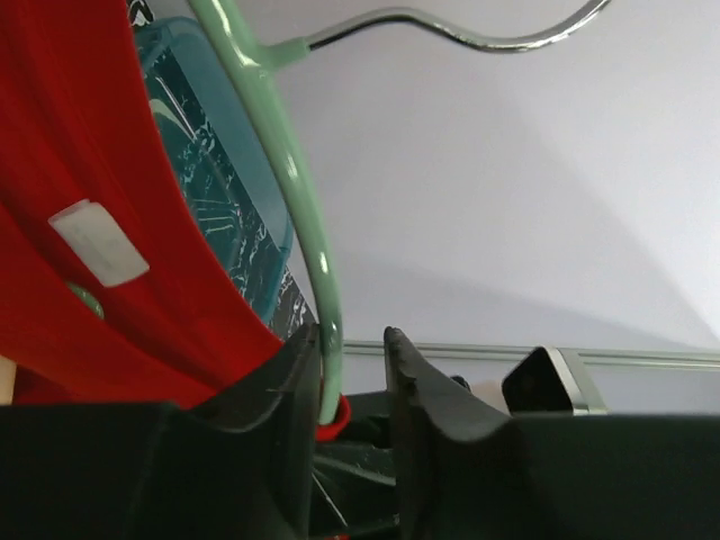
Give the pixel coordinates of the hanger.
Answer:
[302, 203]

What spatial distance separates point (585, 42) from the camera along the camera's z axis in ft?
1.565

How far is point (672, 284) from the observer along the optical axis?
79.0 cm

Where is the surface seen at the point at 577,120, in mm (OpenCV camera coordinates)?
(276, -196, 555)

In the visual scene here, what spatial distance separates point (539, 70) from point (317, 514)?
0.516 m

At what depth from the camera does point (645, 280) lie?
0.794 m

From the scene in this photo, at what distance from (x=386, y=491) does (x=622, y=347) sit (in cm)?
96.7

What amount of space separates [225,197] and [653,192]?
2.090 ft

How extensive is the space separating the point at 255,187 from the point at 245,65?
0.651 m

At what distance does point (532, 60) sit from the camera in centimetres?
49.9

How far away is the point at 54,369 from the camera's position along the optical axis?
0.152 meters

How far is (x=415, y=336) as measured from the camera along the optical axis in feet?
3.547

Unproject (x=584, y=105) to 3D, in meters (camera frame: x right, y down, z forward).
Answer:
(0.275, -0.209, 0.537)

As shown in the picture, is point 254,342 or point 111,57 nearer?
point 111,57

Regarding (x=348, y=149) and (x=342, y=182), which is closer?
(x=348, y=149)

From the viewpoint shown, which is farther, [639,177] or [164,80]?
[639,177]

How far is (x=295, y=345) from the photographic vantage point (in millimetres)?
118

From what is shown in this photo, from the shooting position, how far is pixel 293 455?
82 mm
